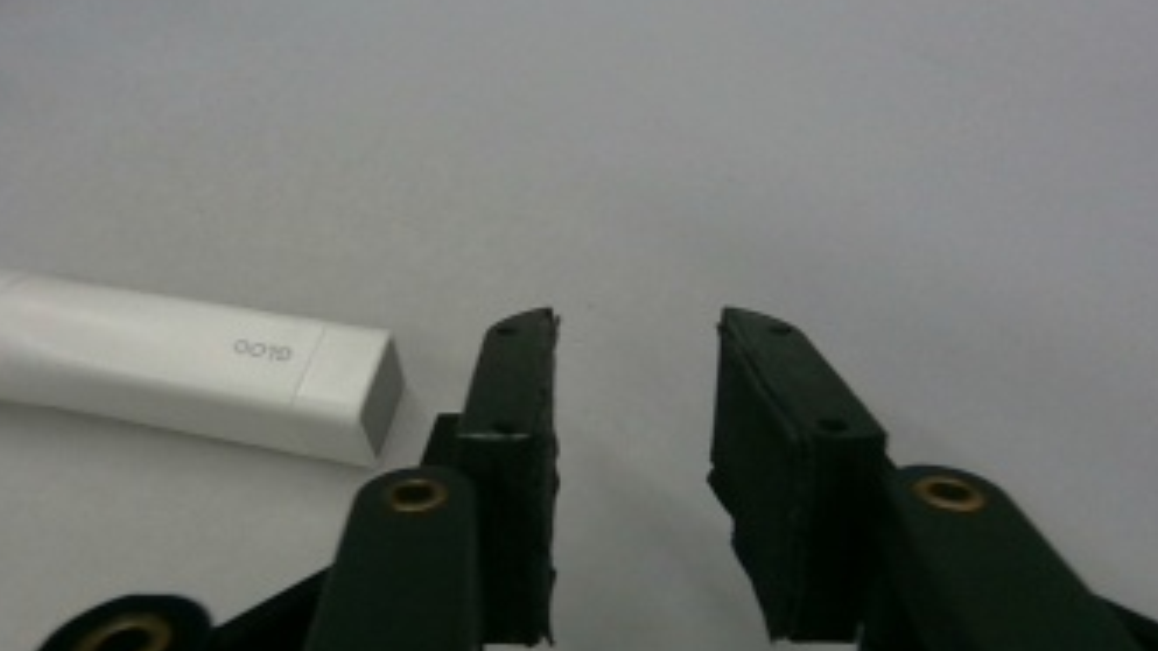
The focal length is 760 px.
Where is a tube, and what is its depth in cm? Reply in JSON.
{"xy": [131, 362], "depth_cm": 13.1}
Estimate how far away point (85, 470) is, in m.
0.140
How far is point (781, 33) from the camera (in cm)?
21.8
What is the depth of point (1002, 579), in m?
0.059
